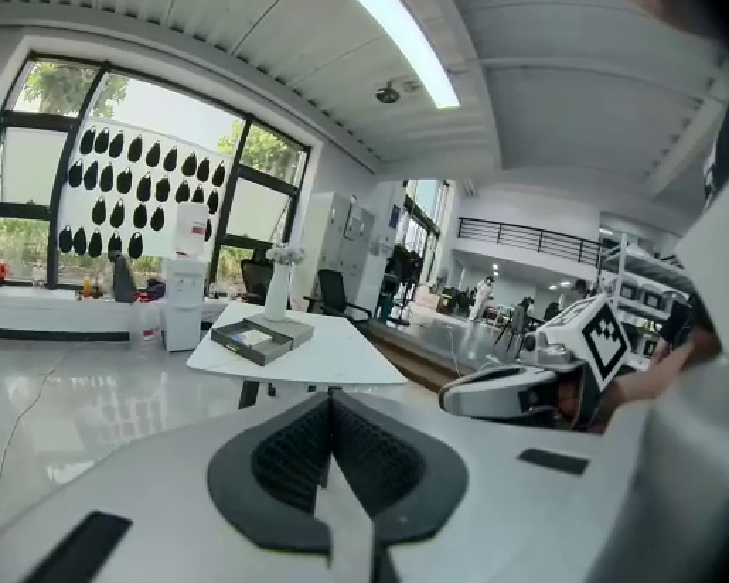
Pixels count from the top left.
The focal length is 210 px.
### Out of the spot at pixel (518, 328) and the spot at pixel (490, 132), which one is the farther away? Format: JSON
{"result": "spot at pixel (518, 328)"}

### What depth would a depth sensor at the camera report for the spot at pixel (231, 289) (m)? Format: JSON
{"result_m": 2.18}

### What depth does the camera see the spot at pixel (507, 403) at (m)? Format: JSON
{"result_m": 0.16}

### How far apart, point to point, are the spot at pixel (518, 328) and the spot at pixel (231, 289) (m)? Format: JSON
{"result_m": 4.30}

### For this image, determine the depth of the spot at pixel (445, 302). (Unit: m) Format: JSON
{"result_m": 6.38}

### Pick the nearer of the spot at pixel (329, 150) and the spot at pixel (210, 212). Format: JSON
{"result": "spot at pixel (210, 212)"}

